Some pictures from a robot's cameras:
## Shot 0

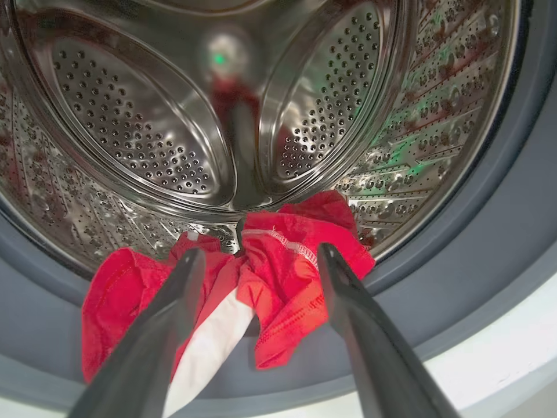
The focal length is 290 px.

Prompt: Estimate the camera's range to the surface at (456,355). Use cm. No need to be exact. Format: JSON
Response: {"result_cm": 18}

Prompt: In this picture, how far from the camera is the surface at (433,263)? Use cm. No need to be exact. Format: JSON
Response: {"result_cm": 20}

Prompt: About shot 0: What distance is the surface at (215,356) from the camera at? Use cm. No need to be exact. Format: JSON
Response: {"result_cm": 18}

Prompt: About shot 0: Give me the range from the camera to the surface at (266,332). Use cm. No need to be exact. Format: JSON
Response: {"result_cm": 18}

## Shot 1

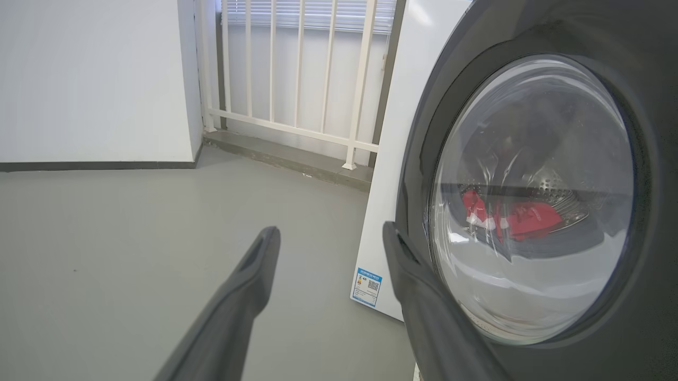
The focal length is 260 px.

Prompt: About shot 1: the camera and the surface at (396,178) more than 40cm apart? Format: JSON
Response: {"result": true}

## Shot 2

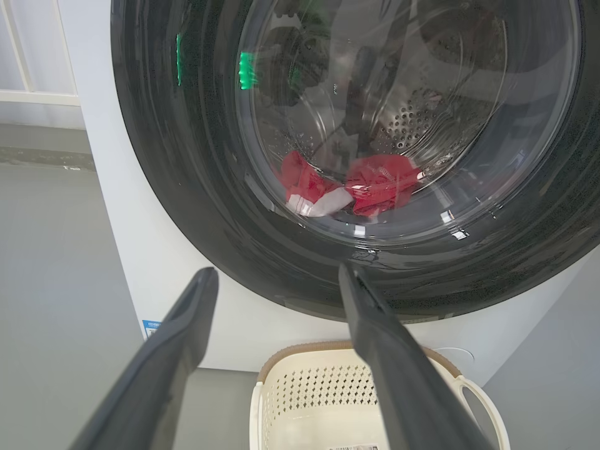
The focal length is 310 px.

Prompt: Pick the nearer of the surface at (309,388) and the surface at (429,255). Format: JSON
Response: {"result": "surface at (429,255)"}

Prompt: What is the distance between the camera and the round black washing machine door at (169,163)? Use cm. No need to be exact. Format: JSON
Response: {"result_cm": 27}

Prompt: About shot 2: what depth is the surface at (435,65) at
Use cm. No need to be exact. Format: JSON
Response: {"result_cm": 31}

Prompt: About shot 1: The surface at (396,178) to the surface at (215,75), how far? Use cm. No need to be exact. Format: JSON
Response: {"result_cm": 141}

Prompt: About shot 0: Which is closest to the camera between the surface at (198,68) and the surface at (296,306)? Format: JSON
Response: {"result": "surface at (296,306)"}

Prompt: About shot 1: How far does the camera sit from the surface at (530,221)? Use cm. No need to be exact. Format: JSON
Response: {"result_cm": 49}

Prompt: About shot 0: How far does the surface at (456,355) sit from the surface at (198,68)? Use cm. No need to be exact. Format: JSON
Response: {"result_cm": 35}

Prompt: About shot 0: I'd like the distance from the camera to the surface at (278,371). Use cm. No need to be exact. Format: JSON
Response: {"result_cm": 19}

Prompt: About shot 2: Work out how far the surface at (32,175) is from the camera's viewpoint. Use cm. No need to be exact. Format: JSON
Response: {"result_cm": 93}

